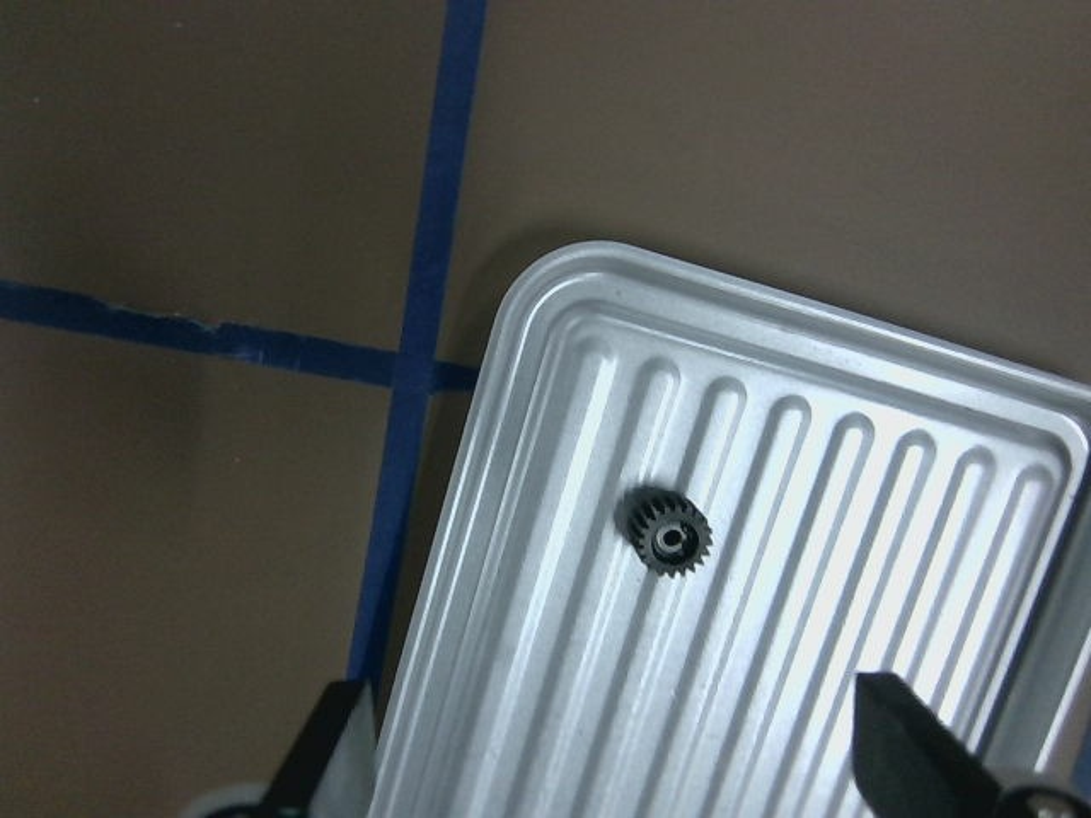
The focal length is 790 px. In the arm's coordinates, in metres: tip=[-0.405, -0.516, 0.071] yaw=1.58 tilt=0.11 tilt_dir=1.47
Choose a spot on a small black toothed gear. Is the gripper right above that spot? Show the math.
Small black toothed gear: at (669, 532)
Spot straight below the gripper: (565, 579)
Gap right in the picture ≈ 0.029 m
Gap up in the picture ≈ 0.015 m
Picture right, in the arm's axes = (cos(yaw), sin(yaw)) = (cos(1.58), sin(1.58)) = (-0.009, 1.000)
Picture up, in the arm's axes = (-sin(yaw), cos(yaw)) = (-1.000, -0.009)
Move = gap right × picture right + gap up × picture up = 0.029 × (-0.009, 1.000) + 0.015 × (-1.000, -0.009) = (-0.015, 0.029) m
Target = tip + move = (-0.405, -0.516) + (-0.015, 0.029) = (-0.420, -0.487) m
Length of the move = √((-0.015)² + 0.029²) = 0.033 m
Lined up (within 0.02 m)? 0.033 ≥ 0.02, so no
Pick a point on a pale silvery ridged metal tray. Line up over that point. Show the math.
Pale silvery ridged metal tray: at (883, 476)
Spot straight below the gripper: (565, 579)
Gap right in the picture ≈ 0.095 m
Gap up in the picture ≈ 0.027 m
Picture right, in the arm's axes = (cos(yaw), sin(yaw)) = (cos(1.58), sin(1.58)) = (-0.009, 1.000)
Picture up, in the arm's axes = (-sin(yaw), cos(yaw)) = (-1.000, -0.009)
Move = gap right × picture right + gap up × picture up = 0.095 × (-0.009, 1.000) + 0.027 × (-1.000, -0.009) = (-0.028, 0.095) m
Target = tip + move = (-0.405, -0.516) + (-0.028, 0.095) = (-0.433, -0.421) m
Length of the move = √((-0.028)² + 0.095²) = 0.099 m
Lined up already (within 0.02 m)? 0.099 ≥ 0.02, so no
